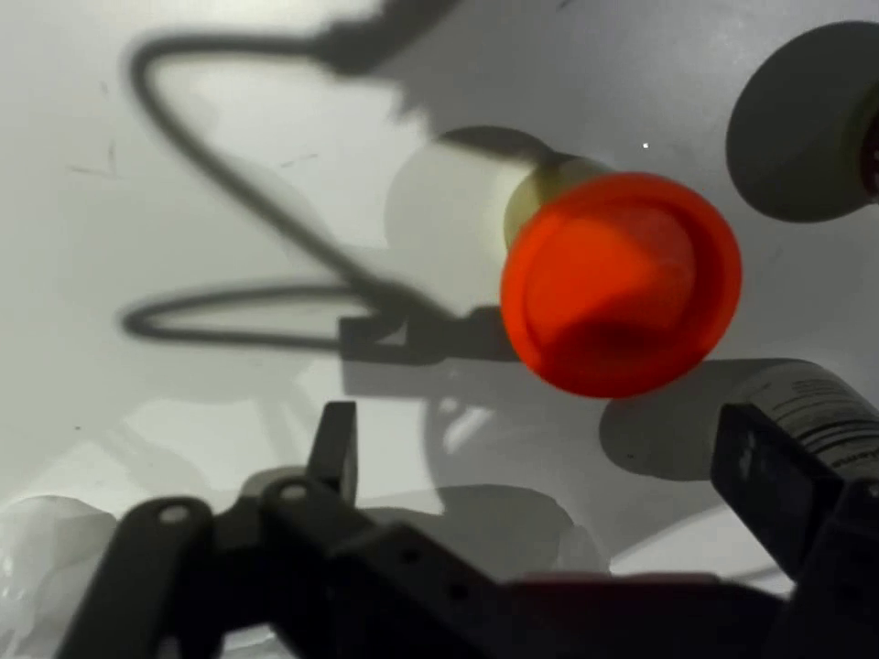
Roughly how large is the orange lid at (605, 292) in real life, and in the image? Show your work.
True span: about 5.4 cm
Opposite edges: (511, 340), (730, 230)
Apparent span = sqrt((730 - 511)^2 + (340 - 230)^2) = 245 px
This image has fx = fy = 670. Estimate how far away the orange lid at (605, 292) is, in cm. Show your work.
Distance = focal length * true span / apparent span = 670 * 5.4 / 245 = 14.8 cm
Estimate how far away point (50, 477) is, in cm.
23.6
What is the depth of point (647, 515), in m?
0.246
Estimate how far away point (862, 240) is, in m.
0.197
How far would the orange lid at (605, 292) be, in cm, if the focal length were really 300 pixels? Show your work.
Distance = focal length * true span / apparent span = 300 * 5.4 / 245 = 6.6 cm
